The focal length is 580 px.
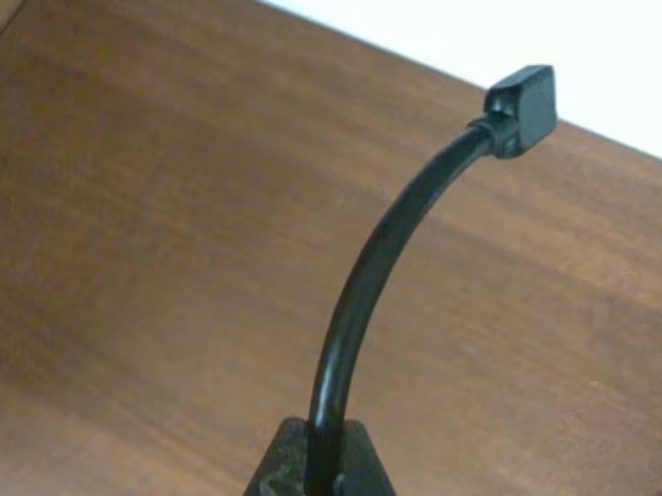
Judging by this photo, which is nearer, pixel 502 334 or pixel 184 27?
pixel 502 334

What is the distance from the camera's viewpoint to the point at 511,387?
1.564 ft

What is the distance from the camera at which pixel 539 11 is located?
1.492 ft

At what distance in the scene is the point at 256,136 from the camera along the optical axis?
53.8cm

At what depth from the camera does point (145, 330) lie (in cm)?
47.8

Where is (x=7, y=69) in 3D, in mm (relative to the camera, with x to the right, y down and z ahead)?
(-310, -171, 548)

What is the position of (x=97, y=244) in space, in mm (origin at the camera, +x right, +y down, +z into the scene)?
(-203, -3, 499)

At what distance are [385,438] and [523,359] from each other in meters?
0.14

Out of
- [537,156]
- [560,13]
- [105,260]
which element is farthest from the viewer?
[537,156]

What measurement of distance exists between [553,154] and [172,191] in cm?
35.9

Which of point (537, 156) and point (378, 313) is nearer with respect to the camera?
point (378, 313)

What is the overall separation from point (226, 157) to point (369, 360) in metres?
0.23

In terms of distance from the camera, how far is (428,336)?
19.17 inches

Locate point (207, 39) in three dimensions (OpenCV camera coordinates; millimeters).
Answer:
(-123, -207, 569)

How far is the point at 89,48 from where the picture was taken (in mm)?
560

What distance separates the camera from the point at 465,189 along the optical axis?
0.53 metres

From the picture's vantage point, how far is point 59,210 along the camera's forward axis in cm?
50.7

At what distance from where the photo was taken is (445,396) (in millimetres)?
472

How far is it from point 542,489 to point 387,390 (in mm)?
145

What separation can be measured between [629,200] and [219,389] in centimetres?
40.9

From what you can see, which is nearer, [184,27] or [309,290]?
[309,290]

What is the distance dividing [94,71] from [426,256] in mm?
362

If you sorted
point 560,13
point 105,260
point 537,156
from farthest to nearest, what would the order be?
1. point 537,156
2. point 105,260
3. point 560,13
